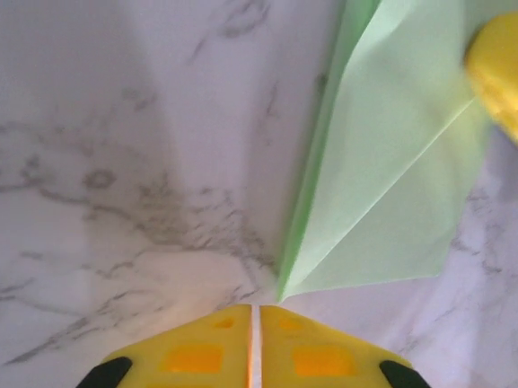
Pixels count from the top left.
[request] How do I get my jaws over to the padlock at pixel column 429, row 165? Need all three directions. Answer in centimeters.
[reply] I can't see the padlock here.
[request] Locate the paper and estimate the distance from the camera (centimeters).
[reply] column 390, row 171, 11.3 centimetres
